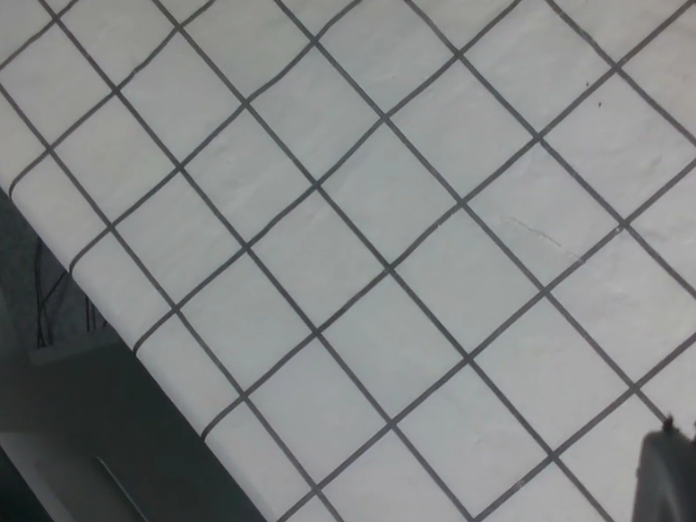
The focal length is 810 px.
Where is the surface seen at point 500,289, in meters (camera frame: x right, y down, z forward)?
(0.059, 0.011, 0.315)

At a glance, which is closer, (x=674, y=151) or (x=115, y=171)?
(x=674, y=151)

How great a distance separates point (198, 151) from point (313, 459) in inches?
5.53

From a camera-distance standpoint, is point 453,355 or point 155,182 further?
point 155,182

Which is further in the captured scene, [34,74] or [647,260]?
[34,74]

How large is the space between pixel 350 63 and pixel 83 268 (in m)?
0.145

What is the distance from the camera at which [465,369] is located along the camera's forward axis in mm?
313

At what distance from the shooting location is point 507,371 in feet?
1.012

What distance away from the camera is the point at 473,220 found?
1.057ft

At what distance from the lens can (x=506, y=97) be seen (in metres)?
0.328

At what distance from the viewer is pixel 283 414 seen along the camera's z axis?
1.071 ft

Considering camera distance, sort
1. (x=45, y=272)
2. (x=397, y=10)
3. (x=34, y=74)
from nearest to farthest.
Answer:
(x=397, y=10)
(x=34, y=74)
(x=45, y=272)

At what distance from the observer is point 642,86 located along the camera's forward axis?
1.036 feet

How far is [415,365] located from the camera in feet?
1.041

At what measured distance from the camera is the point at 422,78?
0.337 m

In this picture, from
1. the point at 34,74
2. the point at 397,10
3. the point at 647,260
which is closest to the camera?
the point at 647,260

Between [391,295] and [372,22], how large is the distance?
0.116 m

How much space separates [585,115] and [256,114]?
13.6cm

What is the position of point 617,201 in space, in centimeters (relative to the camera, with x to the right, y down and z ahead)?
(10.3, -2.3, 31.0)

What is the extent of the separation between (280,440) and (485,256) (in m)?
0.110

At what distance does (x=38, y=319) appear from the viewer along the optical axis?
541mm

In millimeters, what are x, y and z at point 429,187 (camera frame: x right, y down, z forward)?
(33, -30, 328)

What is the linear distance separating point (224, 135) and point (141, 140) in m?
0.039
